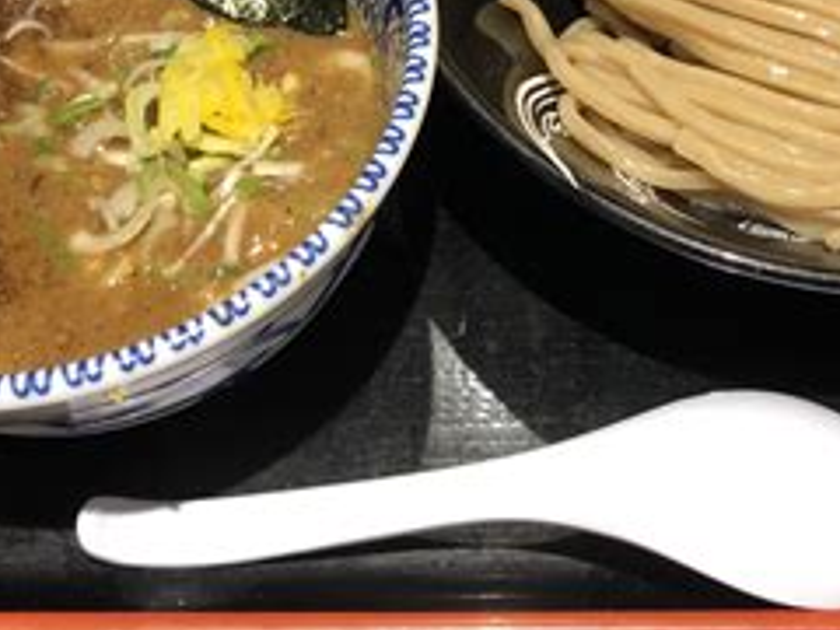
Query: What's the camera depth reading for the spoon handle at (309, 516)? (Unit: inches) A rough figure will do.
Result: approx. 15 in
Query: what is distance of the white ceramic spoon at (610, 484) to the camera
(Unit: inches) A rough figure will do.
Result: approx. 16 in
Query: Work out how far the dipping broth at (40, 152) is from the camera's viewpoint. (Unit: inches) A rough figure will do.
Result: approx. 17 in
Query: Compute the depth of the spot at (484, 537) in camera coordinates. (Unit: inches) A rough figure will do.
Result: approx. 16 in
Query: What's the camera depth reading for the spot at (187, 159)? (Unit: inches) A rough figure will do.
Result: approx. 16 in
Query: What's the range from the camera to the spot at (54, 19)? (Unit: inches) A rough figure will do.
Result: approx. 17 in
